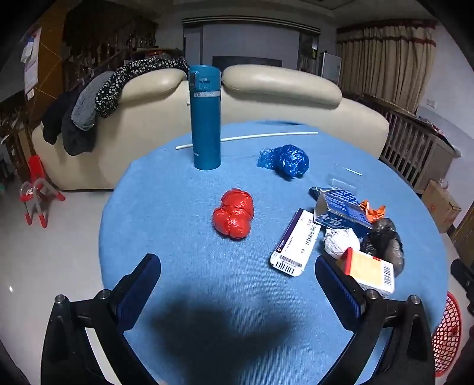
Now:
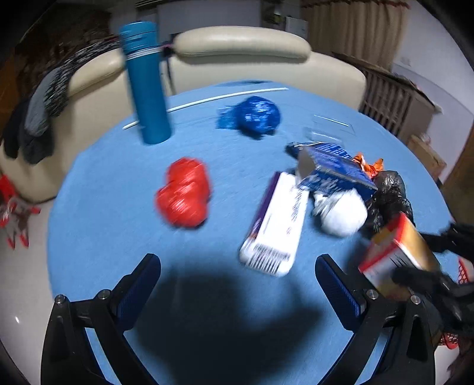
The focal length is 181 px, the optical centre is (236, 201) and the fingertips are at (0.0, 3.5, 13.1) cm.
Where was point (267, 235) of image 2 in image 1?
[287, 251]
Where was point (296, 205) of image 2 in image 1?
[310, 234]
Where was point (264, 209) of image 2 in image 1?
[288, 234]
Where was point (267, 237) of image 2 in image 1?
[288, 252]
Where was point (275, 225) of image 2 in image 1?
[294, 245]
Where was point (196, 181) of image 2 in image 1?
[245, 208]
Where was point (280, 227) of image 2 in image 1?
[297, 248]
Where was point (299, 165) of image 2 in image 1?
[317, 206]
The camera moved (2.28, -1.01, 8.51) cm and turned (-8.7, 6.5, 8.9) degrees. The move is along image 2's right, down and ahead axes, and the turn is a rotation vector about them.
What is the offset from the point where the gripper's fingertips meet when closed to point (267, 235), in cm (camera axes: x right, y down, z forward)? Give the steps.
In image 1: (287, 251)
Lens distortion: too large to triangulate
Depth by eye ≈ 15.6 cm
Right of the camera = (x − centre x) × depth / focal length = (267 − 236) × 15.6 / 181 = 2.7 cm
Down from the camera = (y − centre y) × depth / focal length = (235 − 201) × 15.6 / 181 = 2.9 cm
From the fingertips = (right, down, depth) − fingertips = (2.7, 2.9, 15.6) − (0.0, 3.5, 13.1) = (2.7, -0.6, 2.5) cm
Between the fingers? no
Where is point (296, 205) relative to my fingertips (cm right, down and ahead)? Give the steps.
In image 1: (310, 234)
Lens distortion: small
Corrected for the turn = (310, 234) rotated by (8.7, -6.5, -8.9) degrees = (288, 196)
Disparity in y = 196 − 205 = -9 px, too small to triangulate
Depth by eye ≈ 17.9 cm
Right of the camera ≈ 6.2 cm
Down from the camera ≈ 0.4 cm
From the fingertips = (right, down, depth) − fingertips = (6.2, 0.4, 17.9) − (0.0, 3.5, 13.1) = (6.2, -3.1, 4.8) cm
Between the fingers? no
